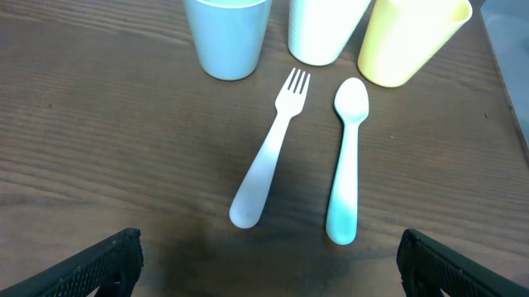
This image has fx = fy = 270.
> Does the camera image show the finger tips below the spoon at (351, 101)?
Yes.
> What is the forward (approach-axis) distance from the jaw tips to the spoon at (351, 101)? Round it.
About 18 cm.
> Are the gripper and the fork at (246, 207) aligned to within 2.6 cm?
no
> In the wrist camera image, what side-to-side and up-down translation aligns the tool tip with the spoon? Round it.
8 cm to the right and 0 cm up, then it's aligned.
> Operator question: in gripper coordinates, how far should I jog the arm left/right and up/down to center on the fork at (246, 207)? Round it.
The alignment correction needed for the fork at (246, 207) in the tool frame is 1 cm to the left and 5 cm down.
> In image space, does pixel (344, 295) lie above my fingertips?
No.
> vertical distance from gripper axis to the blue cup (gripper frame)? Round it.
The blue cup is 7 cm up.
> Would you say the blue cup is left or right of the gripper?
Hmm, left.
